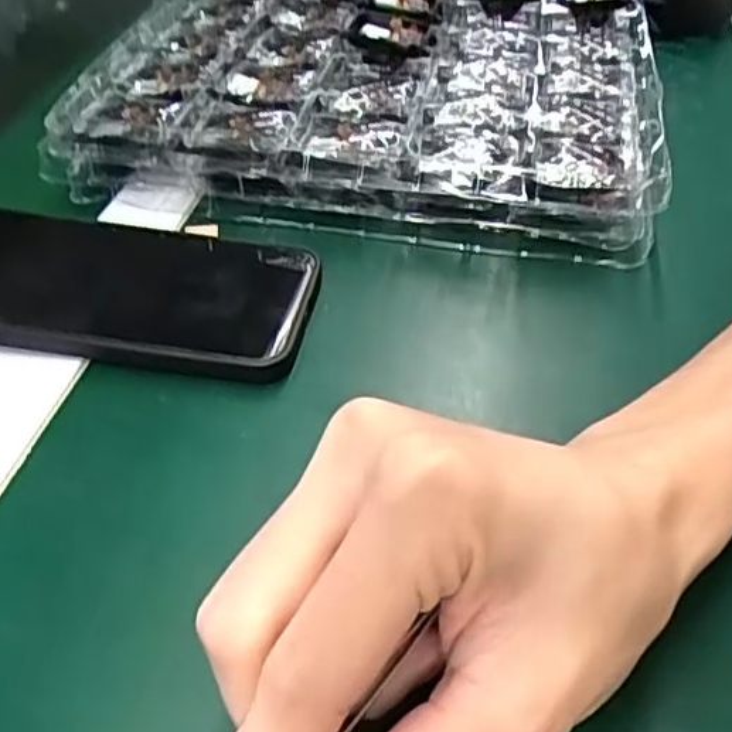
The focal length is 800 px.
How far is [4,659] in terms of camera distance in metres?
0.228

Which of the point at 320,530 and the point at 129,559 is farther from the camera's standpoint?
the point at 129,559

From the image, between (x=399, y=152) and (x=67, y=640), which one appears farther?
(x=399, y=152)

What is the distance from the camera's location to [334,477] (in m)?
0.178

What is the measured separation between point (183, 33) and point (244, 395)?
0.296m

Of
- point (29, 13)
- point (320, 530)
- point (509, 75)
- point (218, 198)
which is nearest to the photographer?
point (320, 530)

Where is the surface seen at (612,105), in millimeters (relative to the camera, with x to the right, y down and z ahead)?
(126, -133, 409)

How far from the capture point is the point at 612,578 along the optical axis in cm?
17.8

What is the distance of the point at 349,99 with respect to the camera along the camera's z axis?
41.5 centimetres

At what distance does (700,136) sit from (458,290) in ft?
0.674

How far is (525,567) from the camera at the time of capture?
0.169m

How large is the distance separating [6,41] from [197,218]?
662 millimetres

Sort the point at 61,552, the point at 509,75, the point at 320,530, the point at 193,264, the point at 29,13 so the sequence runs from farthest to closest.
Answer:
the point at 29,13 > the point at 509,75 > the point at 193,264 > the point at 61,552 > the point at 320,530

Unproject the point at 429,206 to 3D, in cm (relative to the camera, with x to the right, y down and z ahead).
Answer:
(3.0, -7.4, 37.1)

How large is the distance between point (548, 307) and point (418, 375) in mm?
74

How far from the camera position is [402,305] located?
1.155 feet

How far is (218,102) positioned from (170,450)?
0.689 ft

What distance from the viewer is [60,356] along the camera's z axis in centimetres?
31.8

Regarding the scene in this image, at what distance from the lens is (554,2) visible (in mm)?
486

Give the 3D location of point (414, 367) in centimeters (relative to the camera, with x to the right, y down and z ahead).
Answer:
(1.9, 0.1, 31.3)

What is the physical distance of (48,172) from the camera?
1.312 feet

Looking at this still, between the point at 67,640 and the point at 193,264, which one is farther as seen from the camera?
the point at 193,264

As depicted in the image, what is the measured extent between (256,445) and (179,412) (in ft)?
0.110
